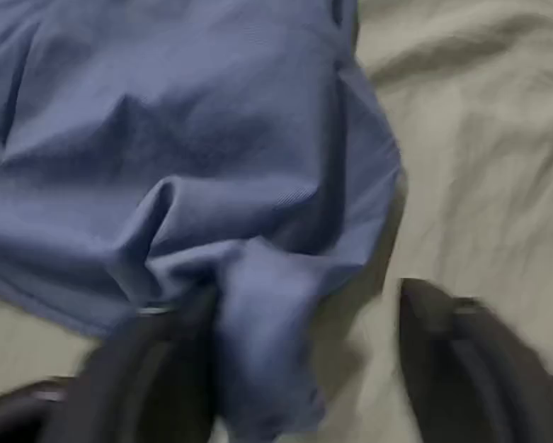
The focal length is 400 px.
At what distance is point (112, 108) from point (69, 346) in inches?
3.52

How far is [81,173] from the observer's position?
0.144 meters

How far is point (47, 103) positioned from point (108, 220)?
58 millimetres

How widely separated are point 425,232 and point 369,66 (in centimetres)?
9.3

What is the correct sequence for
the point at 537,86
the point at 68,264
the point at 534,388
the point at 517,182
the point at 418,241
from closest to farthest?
the point at 534,388 → the point at 68,264 → the point at 418,241 → the point at 517,182 → the point at 537,86

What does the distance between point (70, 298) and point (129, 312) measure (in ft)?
0.074

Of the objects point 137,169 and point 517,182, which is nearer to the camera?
point 137,169

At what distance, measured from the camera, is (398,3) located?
0.726 ft

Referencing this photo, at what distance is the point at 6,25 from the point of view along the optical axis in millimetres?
154

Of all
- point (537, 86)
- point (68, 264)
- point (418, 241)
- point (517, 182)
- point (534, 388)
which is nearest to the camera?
point (534, 388)

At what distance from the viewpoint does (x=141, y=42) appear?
163mm

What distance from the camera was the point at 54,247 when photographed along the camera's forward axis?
0.133m

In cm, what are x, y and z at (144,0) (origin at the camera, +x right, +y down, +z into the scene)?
(-6.9, -10.5, 17.3)

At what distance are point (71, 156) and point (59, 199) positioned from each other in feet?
0.056

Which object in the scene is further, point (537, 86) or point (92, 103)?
point (537, 86)

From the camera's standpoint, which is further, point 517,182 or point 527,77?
point 527,77

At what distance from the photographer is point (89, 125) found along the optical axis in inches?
5.51

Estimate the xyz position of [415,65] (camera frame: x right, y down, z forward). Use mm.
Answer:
(79, -87, 207)

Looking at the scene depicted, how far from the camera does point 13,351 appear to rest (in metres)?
0.127

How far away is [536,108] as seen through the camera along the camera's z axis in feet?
0.735

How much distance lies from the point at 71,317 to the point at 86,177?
0.053 m

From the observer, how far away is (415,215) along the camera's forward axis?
0.180 metres

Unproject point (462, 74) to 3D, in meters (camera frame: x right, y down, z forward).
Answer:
(0.114, -0.086, 0.216)
